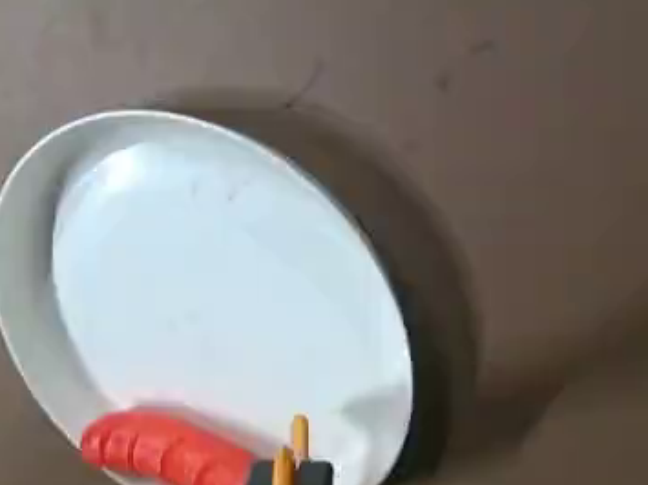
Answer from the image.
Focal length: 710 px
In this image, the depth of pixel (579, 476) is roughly 243 millimetres.
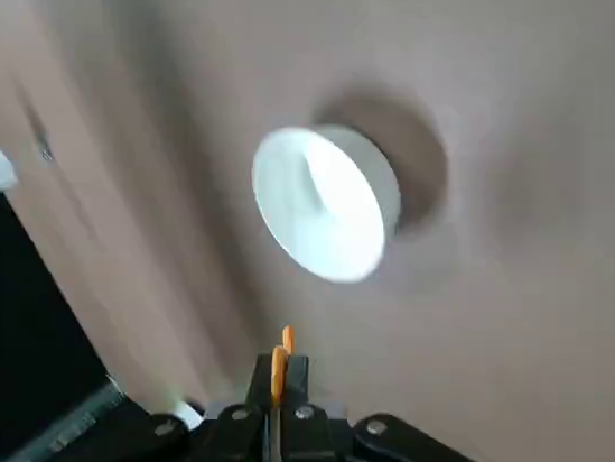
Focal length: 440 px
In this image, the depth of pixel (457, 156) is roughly 271 millimetres.
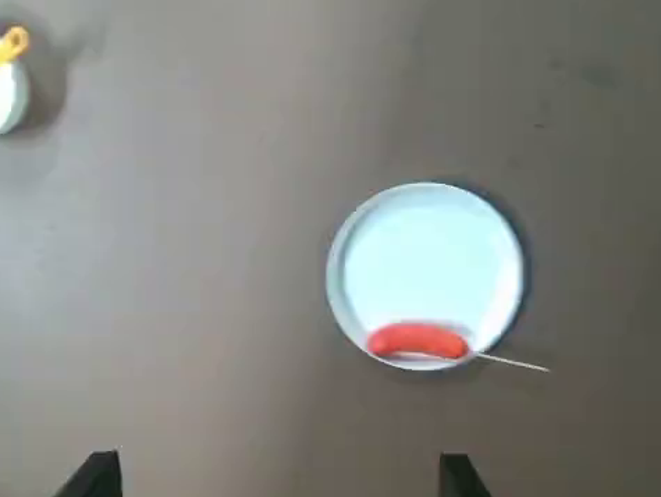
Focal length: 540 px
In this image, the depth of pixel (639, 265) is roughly 528 millimetres.
